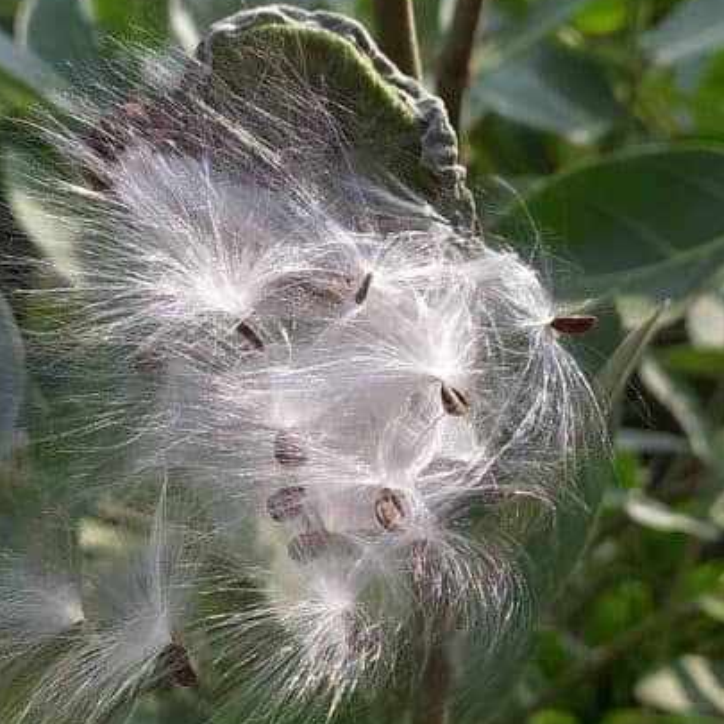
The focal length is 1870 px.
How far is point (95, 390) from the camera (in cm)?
30.0
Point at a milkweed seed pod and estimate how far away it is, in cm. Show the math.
Location: (306, 356)
Endpoints: (201, 49), (410, 658)
Span in the image = √((410 − 201)² + (658 − 49)²) = 644 px
Real span ≈ 9.9 cm
Depth = focal length × real span ÷ span in the image = 1870 × 9.9 ÷ 644 = 28.7 cm
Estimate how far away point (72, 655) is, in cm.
29.0
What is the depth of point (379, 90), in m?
0.267
